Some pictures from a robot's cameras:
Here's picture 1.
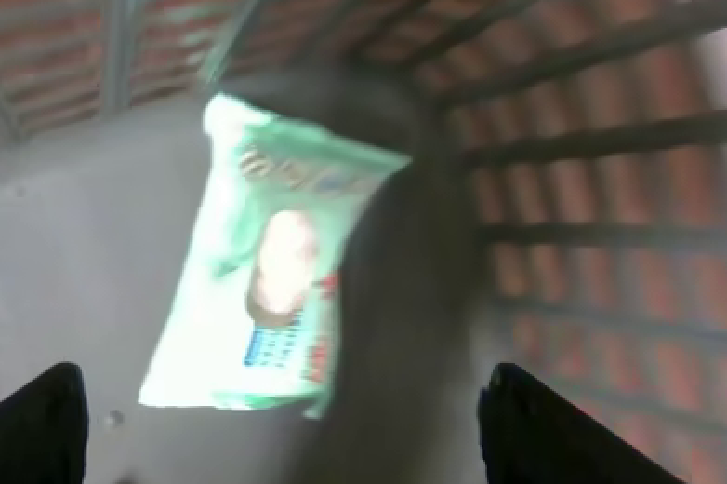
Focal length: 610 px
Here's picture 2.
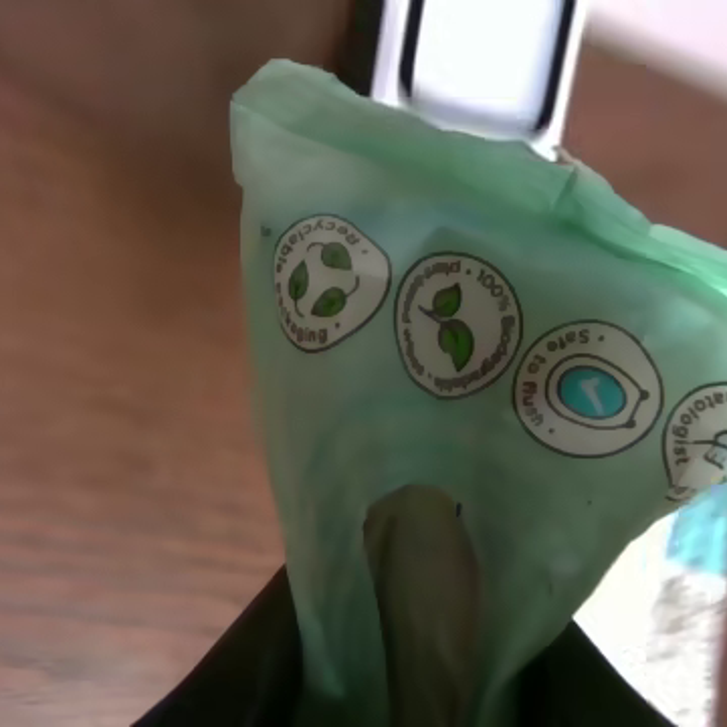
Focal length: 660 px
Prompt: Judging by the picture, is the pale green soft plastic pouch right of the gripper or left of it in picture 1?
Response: left

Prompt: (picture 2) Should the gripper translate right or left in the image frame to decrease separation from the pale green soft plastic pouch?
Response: right

